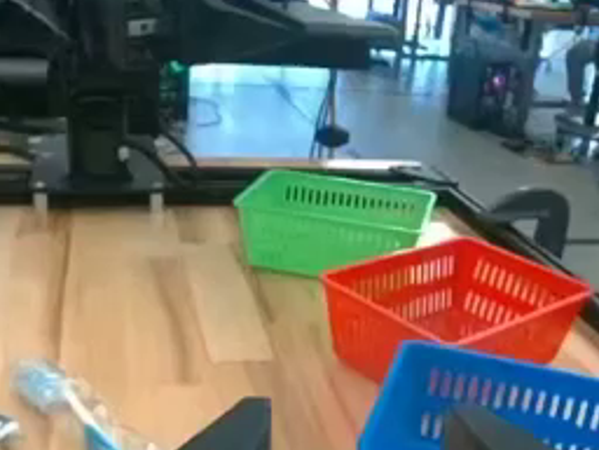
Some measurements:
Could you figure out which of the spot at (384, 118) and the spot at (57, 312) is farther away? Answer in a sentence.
It's the spot at (384, 118).
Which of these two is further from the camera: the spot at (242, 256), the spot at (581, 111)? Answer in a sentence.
The spot at (581, 111) is the more distant one.
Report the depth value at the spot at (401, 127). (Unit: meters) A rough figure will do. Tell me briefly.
About 4.8 m from the camera.
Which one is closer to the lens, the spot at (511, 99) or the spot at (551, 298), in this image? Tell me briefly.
The spot at (551, 298), it seems.
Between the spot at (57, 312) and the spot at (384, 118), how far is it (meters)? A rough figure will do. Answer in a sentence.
They're about 4.6 m apart.
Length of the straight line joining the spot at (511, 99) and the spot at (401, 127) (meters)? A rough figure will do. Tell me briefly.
Around 0.7 m, point to point.
